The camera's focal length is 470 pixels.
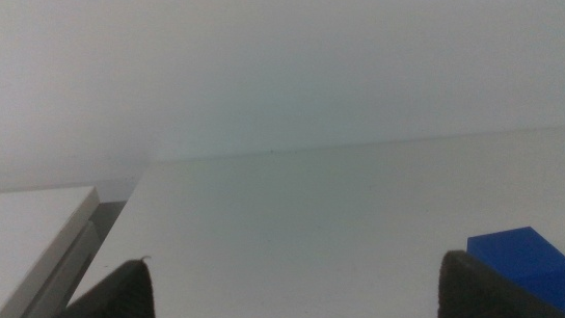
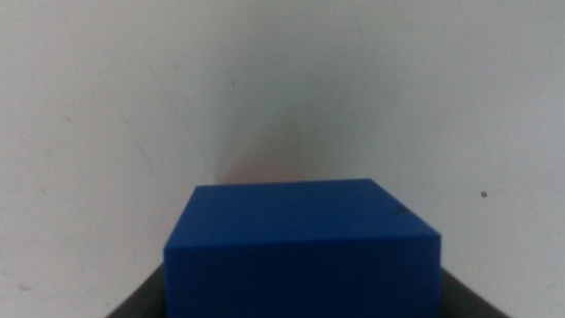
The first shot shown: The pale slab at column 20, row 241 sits 499 mm from the camera.
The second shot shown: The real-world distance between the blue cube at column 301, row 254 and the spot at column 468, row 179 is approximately 192 mm.
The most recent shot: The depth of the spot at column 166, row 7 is 235 mm.
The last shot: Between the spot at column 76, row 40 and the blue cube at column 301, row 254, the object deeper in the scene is the spot at column 76, row 40.
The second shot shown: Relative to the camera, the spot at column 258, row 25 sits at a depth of 242 mm.
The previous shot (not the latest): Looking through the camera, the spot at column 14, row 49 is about 587 mm away.
